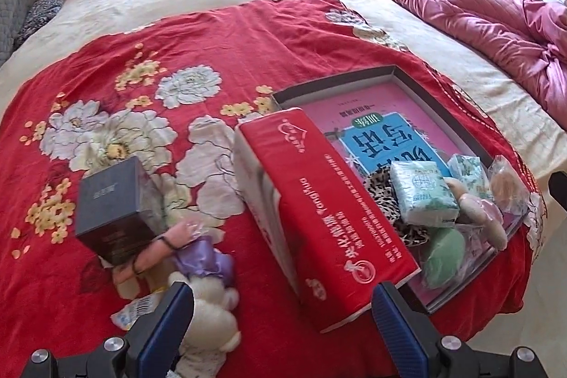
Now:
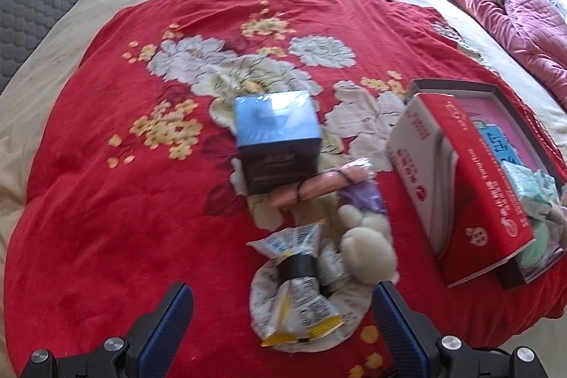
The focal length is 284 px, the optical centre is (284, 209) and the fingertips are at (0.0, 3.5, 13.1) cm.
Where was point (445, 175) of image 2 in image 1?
[274, 218]
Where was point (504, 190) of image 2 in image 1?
[358, 219]
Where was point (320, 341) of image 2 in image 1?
out of view
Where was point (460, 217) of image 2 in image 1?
[298, 266]
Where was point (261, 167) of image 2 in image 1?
[105, 245]
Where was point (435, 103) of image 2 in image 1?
[262, 129]
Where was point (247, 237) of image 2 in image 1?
[111, 310]
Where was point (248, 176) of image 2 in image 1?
[102, 254]
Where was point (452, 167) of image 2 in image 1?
[276, 209]
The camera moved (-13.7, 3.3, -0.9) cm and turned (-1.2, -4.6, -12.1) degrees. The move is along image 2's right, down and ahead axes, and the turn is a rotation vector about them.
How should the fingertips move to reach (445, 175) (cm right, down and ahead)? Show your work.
Match in image 1: (274, 218)
Lens distortion: too large to triangulate
Depth by eye ≈ 22.6 cm
Right of the camera ≈ 14.5 cm
Down from the camera ≈ -3.1 cm
From the fingertips = (right, down, depth) − fingertips = (14.5, -3.1, 22.6) − (0.0, 3.5, 13.1) = (14.5, -6.6, 9.5) cm
Would closing now pinch that exact spot? no
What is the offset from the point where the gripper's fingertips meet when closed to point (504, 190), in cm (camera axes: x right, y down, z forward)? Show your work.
Match in image 1: (358, 219)
Lens distortion: too large to triangulate
Depth by eye ≈ 20.4 cm
Right of the camera ≈ 20.3 cm
Down from the camera ≈ -1.8 cm
From the fingertips = (right, down, depth) − fingertips = (20.3, -1.8, 20.4) − (0.0, 3.5, 13.1) = (20.3, -5.3, 7.3) cm
Would closing now pinch that exact spot? no
